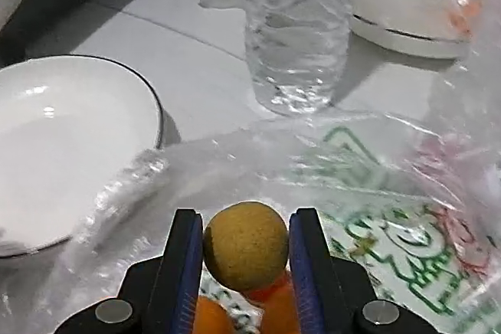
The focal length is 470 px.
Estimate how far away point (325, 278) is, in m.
0.09
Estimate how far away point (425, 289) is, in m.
0.21
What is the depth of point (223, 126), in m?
0.32
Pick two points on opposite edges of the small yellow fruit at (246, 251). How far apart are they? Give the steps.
Actual span: about 2.5 cm
Edges: (246, 201), (246, 293)
Apparent span = 293 - 201 = 92 px
